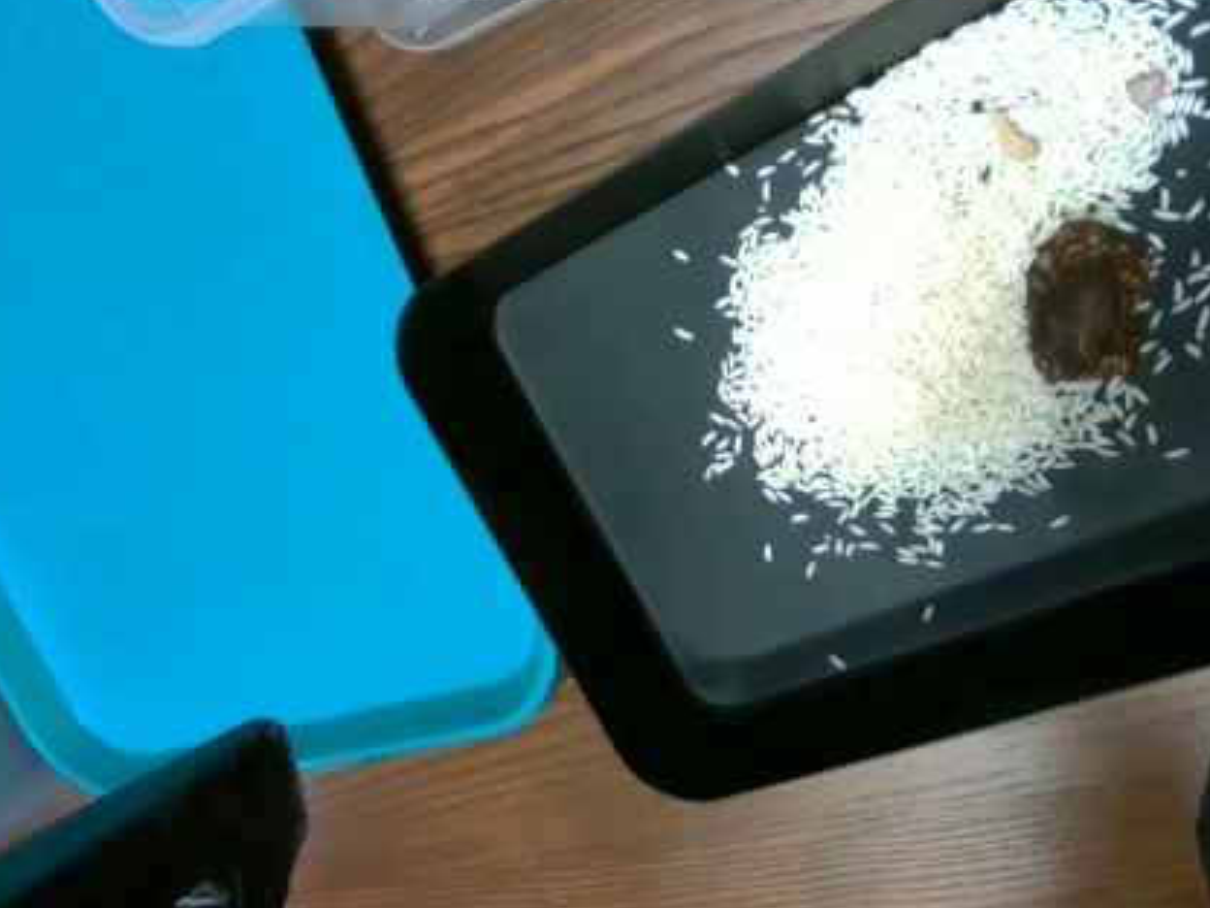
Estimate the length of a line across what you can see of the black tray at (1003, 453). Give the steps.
Physical span ≈ 19.5 cm
Endpoints: (849, 34), (1092, 695)
Span in the image = √((1092 - 849)² + (695 - 34)²) = 704 px
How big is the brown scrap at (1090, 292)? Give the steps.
Physical span ≈ 4.1 cm
Endpoints: (1090, 222), (1090, 376)
Span in the image = 376 - 222 = 154 px
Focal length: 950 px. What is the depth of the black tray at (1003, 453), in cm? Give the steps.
Depth = focal length · physical span / span in the image = 950 · 19.5 / 704 = 26.3 cm
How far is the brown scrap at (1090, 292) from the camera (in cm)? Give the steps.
Depth = focal length · physical span / span in the image = 950 · 4.1 / 154 = 25.3 cm
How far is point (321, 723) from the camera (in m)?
0.40
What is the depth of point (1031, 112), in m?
0.25
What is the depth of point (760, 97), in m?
0.27
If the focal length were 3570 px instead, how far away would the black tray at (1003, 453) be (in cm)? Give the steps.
Depth = focal length · physical span / span in the image = 3570 · 19.5 / 704 = 98.9 cm
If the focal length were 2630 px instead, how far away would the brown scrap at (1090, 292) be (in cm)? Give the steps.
Depth = focal length · physical span / span in the image = 2630 · 4.1 / 154 = 70.0 cm
